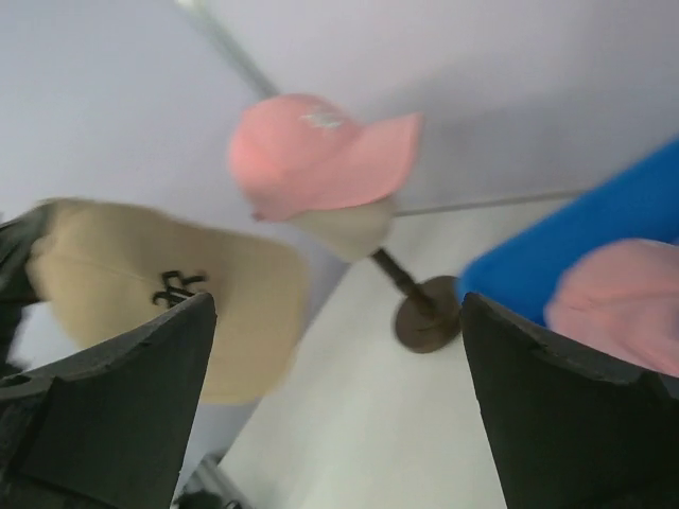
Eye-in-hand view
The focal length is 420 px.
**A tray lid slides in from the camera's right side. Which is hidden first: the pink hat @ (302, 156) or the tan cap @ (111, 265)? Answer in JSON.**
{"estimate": "the pink hat"}

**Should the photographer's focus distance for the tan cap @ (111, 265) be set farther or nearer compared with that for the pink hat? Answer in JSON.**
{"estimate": "nearer"}

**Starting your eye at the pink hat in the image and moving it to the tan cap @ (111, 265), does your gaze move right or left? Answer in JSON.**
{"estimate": "left"}

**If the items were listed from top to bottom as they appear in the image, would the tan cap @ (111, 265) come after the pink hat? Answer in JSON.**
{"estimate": "yes"}

